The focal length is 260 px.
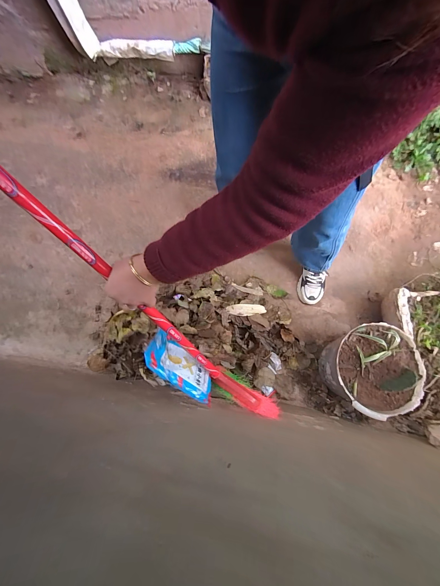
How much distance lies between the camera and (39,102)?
140.9 cm

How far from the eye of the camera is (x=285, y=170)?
9.25 inches

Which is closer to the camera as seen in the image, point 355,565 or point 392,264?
point 355,565

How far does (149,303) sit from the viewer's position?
47.2 cm

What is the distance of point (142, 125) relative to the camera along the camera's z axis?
4.406ft

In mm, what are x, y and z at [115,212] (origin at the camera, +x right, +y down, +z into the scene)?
(-458, -350, 1147)

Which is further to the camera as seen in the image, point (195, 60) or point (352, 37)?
point (195, 60)

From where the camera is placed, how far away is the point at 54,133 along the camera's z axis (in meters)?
1.363

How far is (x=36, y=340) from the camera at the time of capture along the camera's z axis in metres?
0.984

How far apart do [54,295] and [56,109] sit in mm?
1060

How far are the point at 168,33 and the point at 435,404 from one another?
6.069ft

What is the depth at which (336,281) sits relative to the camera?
42.14 inches

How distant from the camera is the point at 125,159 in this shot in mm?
1275

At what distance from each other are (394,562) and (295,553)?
0.093m

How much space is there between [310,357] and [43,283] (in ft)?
3.569

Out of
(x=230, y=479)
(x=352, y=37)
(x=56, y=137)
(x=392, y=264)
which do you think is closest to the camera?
(x=352, y=37)

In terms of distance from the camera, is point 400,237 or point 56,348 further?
point 400,237

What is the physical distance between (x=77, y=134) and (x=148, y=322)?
1.131 metres

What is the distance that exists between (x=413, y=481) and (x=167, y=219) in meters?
1.128

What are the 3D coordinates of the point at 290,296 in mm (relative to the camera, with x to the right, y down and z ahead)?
(285, 16, 1034)

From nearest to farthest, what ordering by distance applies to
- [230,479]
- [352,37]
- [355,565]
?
[352,37] → [355,565] → [230,479]

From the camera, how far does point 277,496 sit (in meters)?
0.286

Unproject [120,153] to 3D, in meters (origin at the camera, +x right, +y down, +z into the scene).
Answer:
(-0.485, -0.681, 1.288)
